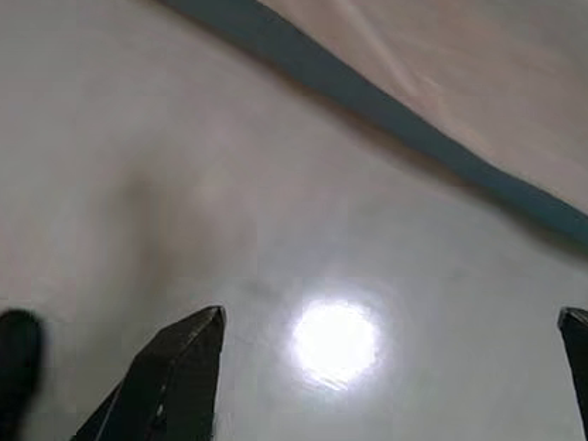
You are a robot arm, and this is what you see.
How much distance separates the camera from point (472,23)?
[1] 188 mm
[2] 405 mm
[2] 405 mm
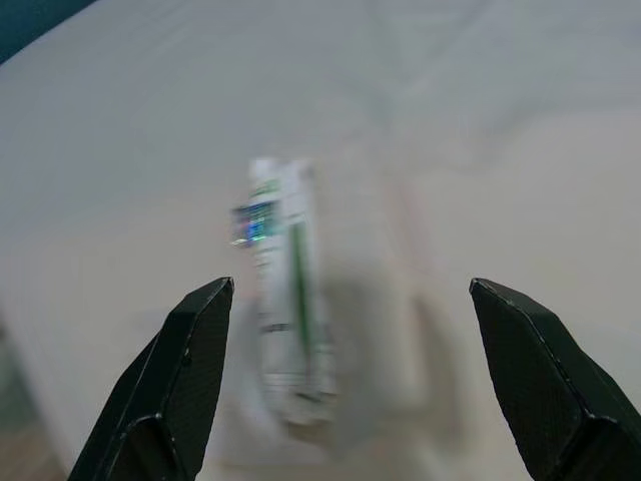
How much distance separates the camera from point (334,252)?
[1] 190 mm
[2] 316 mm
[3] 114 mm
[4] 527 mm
[1] 190 mm
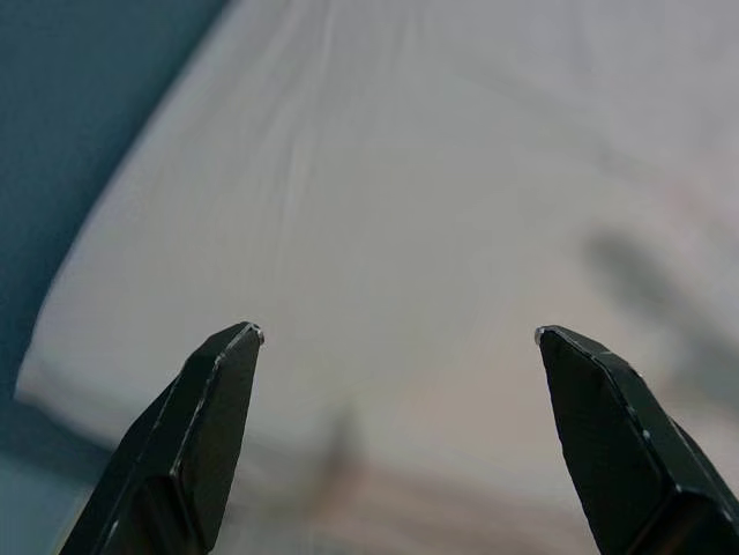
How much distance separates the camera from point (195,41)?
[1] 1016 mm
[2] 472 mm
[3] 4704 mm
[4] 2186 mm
[2] 472 mm
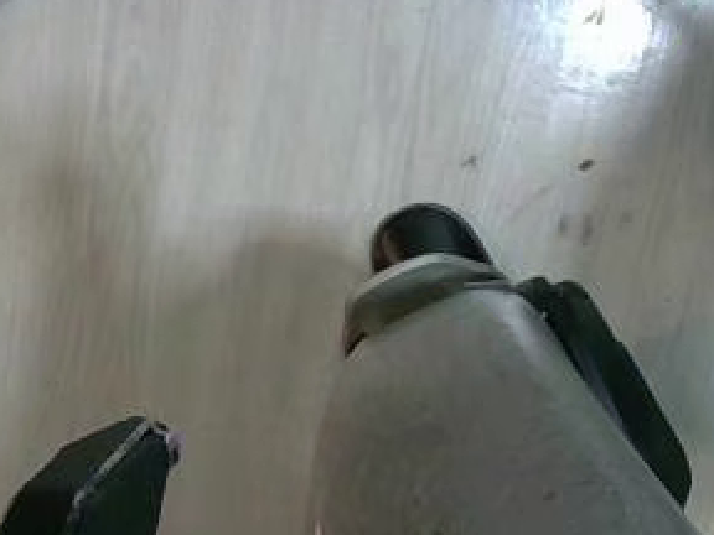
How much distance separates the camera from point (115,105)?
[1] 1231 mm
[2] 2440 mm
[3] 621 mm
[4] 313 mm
[3] 621 mm
